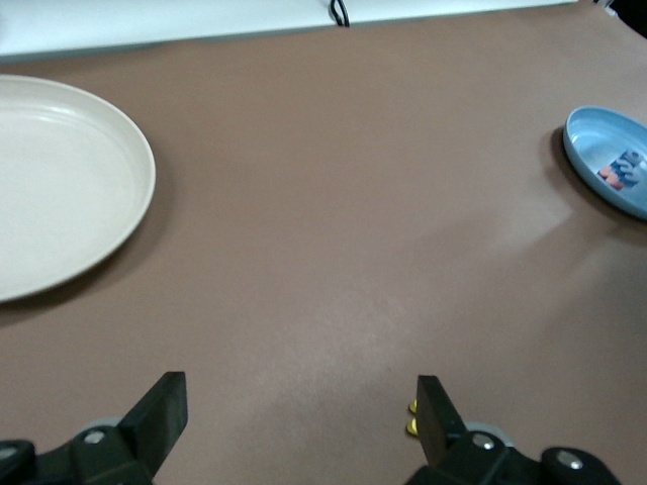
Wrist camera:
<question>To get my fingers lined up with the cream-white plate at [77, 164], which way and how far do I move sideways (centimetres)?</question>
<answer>18.7 to the left</answer>
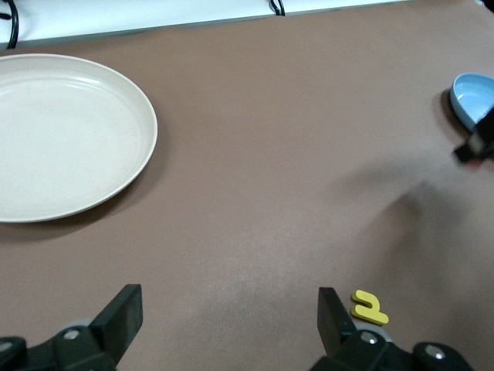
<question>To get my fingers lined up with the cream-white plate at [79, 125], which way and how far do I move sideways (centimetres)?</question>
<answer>16.4 to the left</answer>
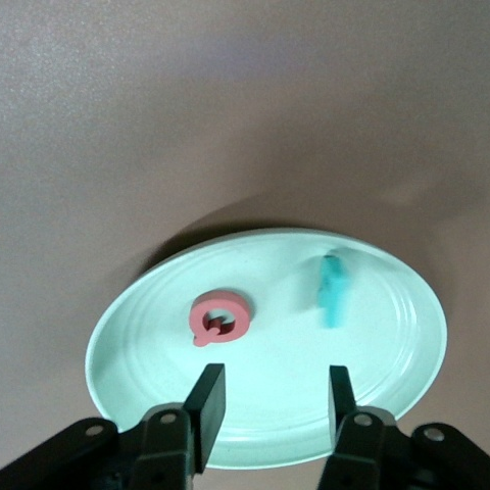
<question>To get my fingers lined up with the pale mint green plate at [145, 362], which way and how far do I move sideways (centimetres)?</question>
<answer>8.2 to the left</answer>
